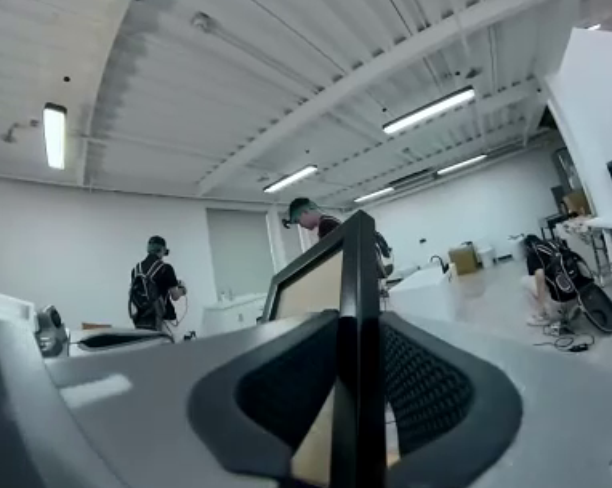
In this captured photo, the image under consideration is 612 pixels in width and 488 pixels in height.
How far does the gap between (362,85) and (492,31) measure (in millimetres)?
1417

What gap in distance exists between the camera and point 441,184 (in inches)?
196.97

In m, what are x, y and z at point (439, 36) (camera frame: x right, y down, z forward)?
(1.000, -1.634, 1.259)

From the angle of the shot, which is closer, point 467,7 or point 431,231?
point 467,7

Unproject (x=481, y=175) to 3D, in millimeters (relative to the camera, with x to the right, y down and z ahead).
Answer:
(3922, -1445, 4348)

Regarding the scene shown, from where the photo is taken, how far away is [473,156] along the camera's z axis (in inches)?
159.97

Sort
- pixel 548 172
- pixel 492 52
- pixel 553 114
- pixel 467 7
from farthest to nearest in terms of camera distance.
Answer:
pixel 548 172 → pixel 553 114 → pixel 492 52 → pixel 467 7

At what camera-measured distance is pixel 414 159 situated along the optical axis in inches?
172.69

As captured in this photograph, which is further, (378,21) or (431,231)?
(431,231)

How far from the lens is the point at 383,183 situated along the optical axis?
5315mm

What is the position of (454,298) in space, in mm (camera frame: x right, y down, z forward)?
(2030, 850, 3017)

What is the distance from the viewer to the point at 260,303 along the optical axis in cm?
436.1

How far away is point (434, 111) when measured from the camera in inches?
84.36

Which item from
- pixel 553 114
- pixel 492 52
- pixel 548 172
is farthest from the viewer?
pixel 548 172

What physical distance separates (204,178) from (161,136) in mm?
1339

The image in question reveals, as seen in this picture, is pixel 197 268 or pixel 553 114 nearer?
pixel 553 114

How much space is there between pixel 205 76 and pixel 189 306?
3471 mm

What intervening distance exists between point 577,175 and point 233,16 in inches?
204.70

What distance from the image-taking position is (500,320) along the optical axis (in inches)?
84.15

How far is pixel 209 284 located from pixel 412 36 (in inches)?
179.67

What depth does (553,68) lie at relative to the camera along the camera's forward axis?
4.376ft

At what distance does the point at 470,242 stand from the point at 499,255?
762 millimetres

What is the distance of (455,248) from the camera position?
16.540 ft
